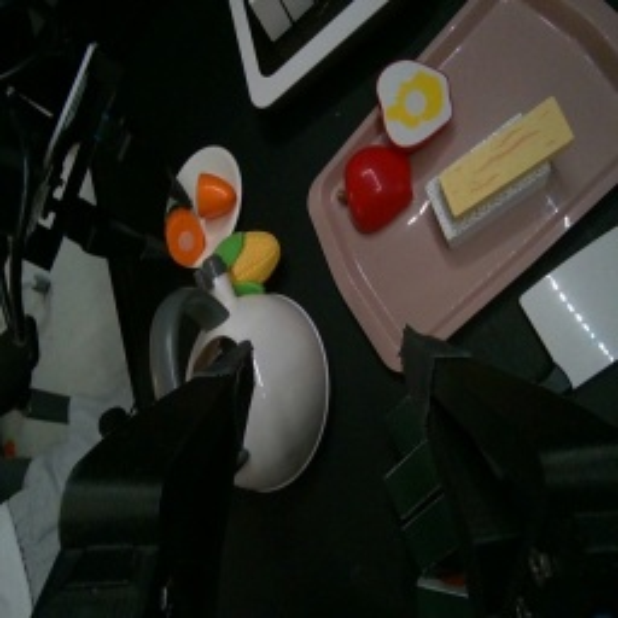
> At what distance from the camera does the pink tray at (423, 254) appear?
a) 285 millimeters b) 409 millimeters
a
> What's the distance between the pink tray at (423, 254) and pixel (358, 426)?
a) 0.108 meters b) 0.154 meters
a
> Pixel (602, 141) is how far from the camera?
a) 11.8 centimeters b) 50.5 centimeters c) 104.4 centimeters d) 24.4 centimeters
d
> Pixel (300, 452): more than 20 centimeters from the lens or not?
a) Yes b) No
a
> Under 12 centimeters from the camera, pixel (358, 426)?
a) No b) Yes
a
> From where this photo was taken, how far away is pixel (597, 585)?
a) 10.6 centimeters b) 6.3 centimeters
b
